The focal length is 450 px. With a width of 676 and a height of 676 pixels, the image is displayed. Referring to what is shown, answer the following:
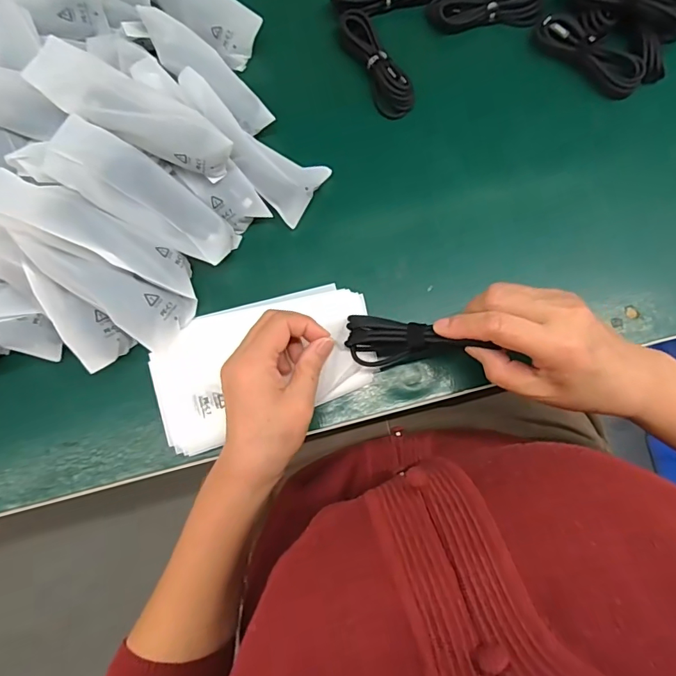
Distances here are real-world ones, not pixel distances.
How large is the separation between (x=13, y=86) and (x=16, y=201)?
9.6 cm

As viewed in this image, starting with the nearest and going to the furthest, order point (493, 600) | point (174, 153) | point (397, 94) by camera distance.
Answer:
point (493, 600) → point (174, 153) → point (397, 94)

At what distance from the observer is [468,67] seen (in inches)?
16.77

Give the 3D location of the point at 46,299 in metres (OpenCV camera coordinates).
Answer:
(-0.223, -0.030, 0.352)

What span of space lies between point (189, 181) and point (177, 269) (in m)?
0.080

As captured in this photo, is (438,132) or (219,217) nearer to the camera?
(219,217)

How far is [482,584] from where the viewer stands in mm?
202

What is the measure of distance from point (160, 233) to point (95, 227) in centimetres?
4.8

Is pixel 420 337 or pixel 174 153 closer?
pixel 420 337

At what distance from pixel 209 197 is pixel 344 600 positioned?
32.1 cm

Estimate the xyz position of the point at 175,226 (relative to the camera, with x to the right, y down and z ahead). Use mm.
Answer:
(-136, -94, 381)

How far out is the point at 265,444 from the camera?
0.304 m

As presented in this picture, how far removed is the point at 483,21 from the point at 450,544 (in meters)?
0.467

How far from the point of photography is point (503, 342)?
282mm

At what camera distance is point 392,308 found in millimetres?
389

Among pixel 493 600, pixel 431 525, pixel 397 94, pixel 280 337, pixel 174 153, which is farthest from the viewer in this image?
pixel 397 94

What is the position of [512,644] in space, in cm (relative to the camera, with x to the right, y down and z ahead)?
(6.8, 11.9, 18.3)

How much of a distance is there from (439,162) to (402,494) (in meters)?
0.314

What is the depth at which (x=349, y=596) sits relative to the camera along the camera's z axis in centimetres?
21.1

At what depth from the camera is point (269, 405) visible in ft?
0.994

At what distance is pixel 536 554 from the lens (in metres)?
0.207

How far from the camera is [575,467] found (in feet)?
0.768

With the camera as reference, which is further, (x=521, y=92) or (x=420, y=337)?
(x=521, y=92)
